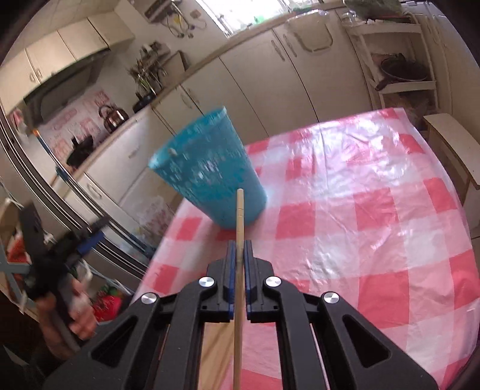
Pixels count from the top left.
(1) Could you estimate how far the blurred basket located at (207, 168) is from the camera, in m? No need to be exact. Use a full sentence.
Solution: From where the picture was taken, the blurred basket located at (207, 168) is about 0.21 m away.
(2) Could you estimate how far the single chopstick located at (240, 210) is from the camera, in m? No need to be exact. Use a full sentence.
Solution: From where the picture was taken, the single chopstick located at (240, 210) is about 0.15 m away.
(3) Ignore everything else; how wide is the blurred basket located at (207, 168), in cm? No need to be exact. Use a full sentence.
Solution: The blurred basket located at (207, 168) is approximately 11 cm in width.
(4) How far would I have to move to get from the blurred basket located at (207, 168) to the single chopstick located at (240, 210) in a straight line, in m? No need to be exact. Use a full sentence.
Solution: The distance separating the blurred basket located at (207, 168) and the single chopstick located at (240, 210) is roughly 0.09 m.
